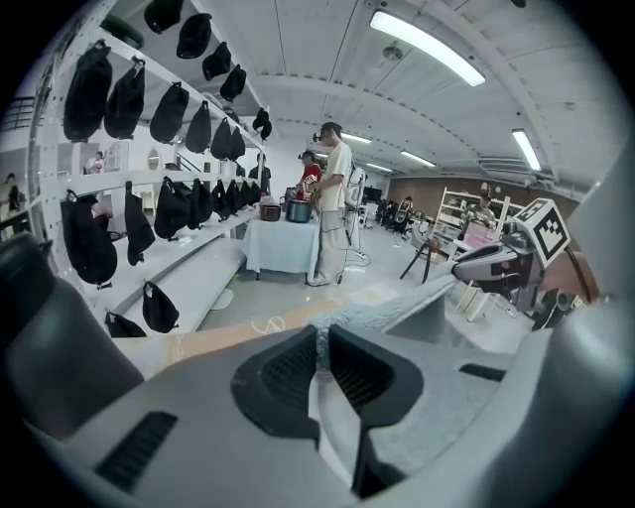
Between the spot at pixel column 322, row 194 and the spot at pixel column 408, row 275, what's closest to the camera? The spot at pixel column 322, row 194.
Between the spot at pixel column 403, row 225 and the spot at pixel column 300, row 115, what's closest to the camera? The spot at pixel column 300, row 115.
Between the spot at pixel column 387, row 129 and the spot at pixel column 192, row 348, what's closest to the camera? The spot at pixel column 192, row 348.
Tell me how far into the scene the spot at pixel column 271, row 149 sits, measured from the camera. 4.41 metres.
